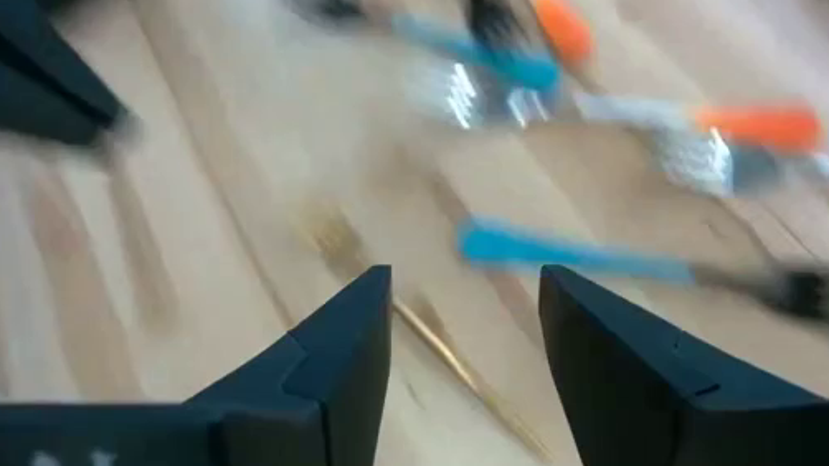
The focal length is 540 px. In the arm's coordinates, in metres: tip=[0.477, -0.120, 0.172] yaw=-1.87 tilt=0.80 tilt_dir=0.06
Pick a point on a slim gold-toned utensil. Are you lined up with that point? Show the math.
Slim gold-toned utensil: pixel (329, 230)
Spot straight below the gripper: (569, 366)
Gap right in the image: about -0.125 m
Gap up in the image: about 0.077 m
Image right, in the arm's axes = (cos(yaw), sin(yaw)) = (cos(-1.87), sin(-1.87)) = (-0.295, -0.956)
Image up, in the arm's axes = (-sin(yaw), cos(yaw)) = (0.956, -0.295)
Move = gap right * image right + gap up * image up = -0.125 * (-0.295, -0.956) + 0.077 * (0.956, -0.295) = (0.110, 0.097) m
New position = tip + move = (0.477, -0.120) + (0.110, 0.097) = (0.587, -0.023) m
Distance to move = sqrt(0.110^2 + 0.097^2) = 0.147 m
Lined up (within 0.02 m)? 0.147 >= 0.02, so no
